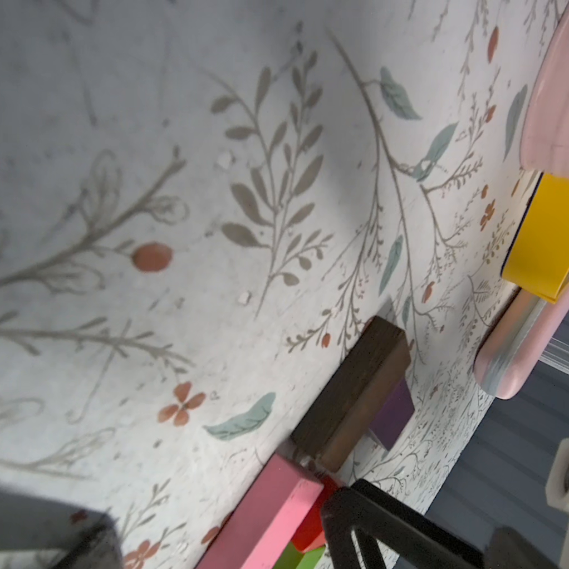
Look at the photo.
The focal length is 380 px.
Estimate the camera's range to the purple block at pixel column 390, row 423. In cm, please.
Answer: I'd estimate 19.5 cm.
Length of the brown block at pixel column 326, row 435? In cm, please.
Answer: 5.9 cm.
